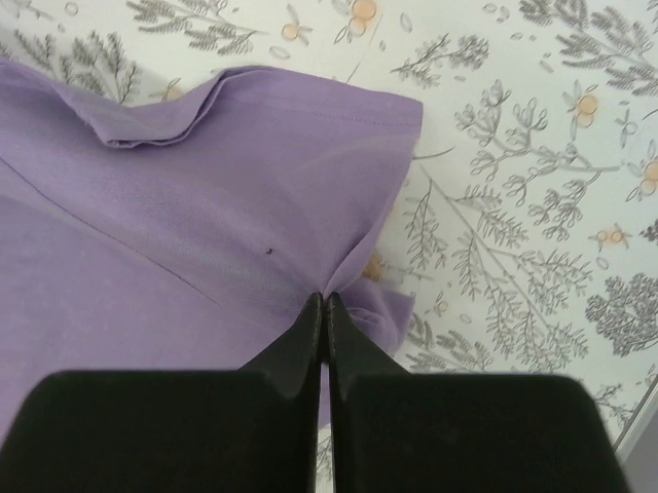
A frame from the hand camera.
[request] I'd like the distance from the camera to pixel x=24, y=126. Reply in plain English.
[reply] Its depth is about 180 millimeters.
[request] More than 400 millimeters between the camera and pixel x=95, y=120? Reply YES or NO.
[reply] NO.
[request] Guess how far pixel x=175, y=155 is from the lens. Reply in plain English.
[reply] 195 millimeters from the camera.
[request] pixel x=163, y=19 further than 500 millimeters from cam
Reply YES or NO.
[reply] NO.
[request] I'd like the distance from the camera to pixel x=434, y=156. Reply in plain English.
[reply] Depth: 232 millimeters.
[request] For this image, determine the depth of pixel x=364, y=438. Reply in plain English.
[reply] That's 33 millimeters.
